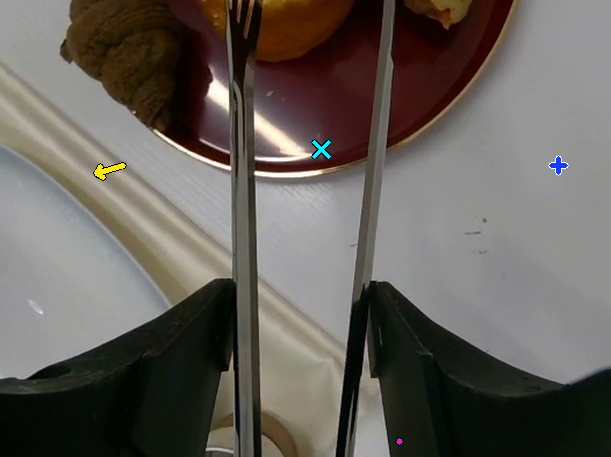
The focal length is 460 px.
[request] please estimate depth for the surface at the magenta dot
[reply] 102 millimeters
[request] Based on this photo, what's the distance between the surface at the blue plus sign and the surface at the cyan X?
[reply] 159 millimeters
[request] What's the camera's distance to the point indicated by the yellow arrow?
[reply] 340 millimeters
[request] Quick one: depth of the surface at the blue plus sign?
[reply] 297 millimeters
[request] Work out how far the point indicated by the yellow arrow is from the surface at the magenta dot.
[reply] 309 millimeters
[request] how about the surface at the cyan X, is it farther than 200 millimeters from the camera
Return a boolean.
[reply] true
